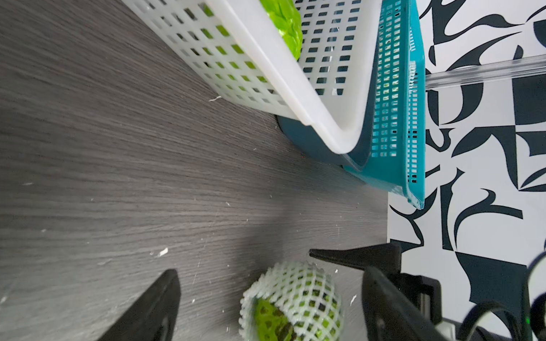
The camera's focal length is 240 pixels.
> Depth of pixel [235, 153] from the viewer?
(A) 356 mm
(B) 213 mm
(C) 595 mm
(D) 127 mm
B
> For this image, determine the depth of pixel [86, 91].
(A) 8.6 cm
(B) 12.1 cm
B
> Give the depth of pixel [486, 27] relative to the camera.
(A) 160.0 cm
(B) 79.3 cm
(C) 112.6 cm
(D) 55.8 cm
D
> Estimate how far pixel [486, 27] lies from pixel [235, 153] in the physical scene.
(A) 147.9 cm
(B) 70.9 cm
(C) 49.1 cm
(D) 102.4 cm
B
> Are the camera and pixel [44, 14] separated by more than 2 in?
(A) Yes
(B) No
A
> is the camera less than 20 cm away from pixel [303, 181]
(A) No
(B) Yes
A
